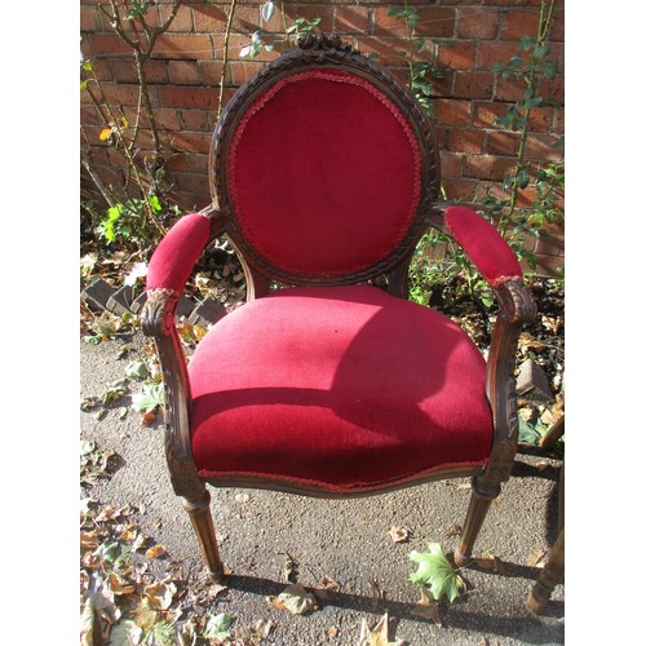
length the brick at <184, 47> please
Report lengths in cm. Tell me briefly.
Best guess, 18cm.
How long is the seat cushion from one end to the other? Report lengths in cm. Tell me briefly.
It comes to about 57cm.
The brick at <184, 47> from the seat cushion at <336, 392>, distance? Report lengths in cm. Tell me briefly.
Looks like 140cm.
